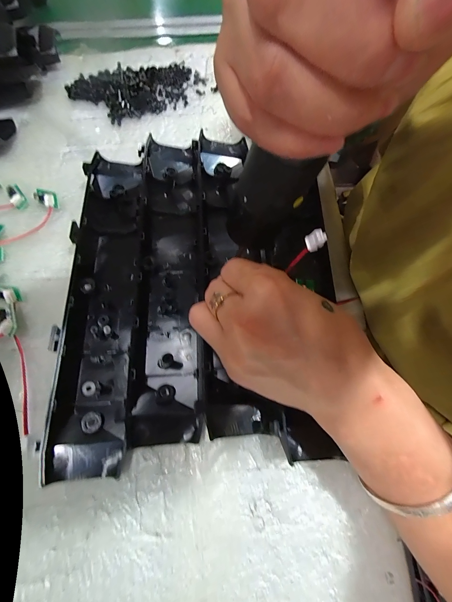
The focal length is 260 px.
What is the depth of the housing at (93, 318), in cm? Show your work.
Edges: (107, 160), (80, 479)
Physical span: about 26.2 cm
Span in the image = sqrt((107 - 80)^2 + (479 - 160)^2) = 320 px
Distance = focal length * physical span / span in the image = 260 * 26.2 / 320 = 21.3 cm
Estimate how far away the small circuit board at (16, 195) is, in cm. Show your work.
Edges: (7, 185), (24, 208)
Physical span: about 2.8 cm
Span in the image = sqrt((24 - 7)^2 + (208 - 185)^2) = 29 px
Distance = focal length * physical span / span in the image = 260 * 2.8 / 29 = 25.1 cm
